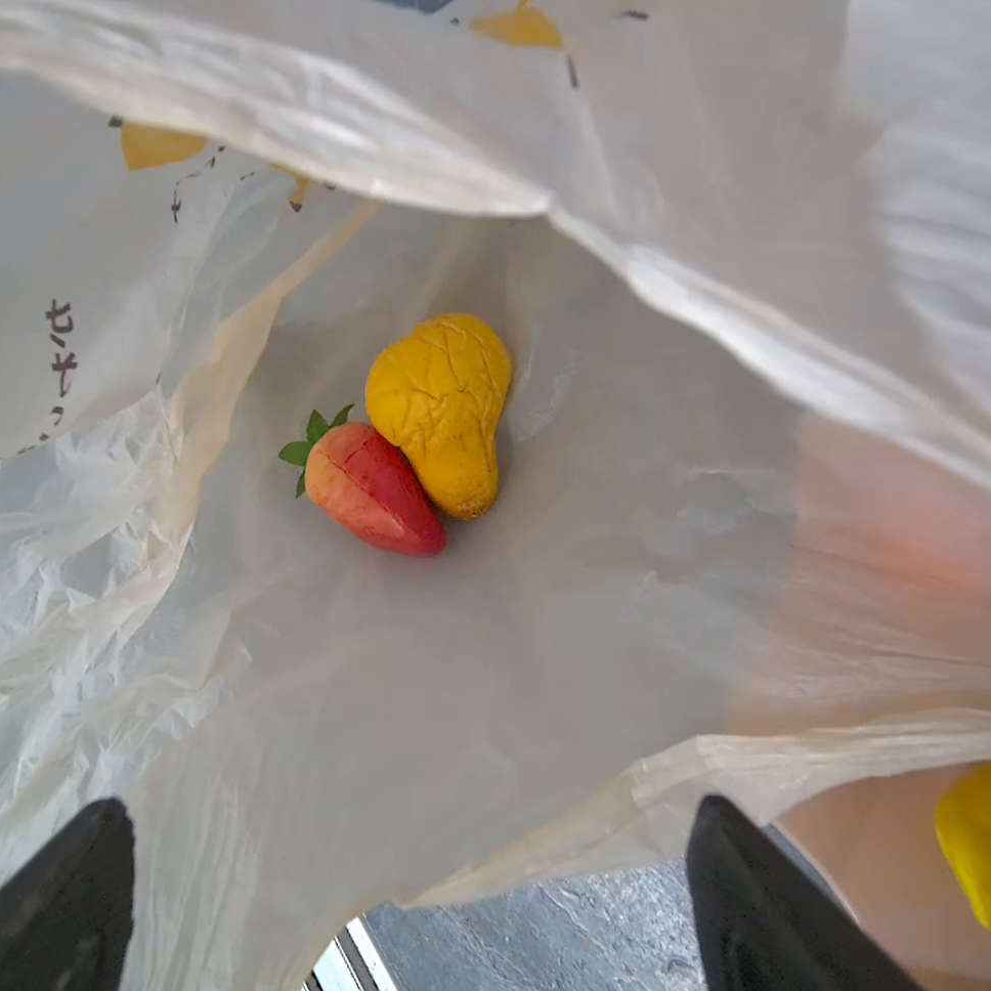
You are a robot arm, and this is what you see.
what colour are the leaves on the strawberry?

green

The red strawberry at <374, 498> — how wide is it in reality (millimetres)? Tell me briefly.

Just about 40 millimetres.

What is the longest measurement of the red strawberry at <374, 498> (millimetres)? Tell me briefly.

About 74 millimetres, I think.

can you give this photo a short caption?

two toy fruits in a plastic bag

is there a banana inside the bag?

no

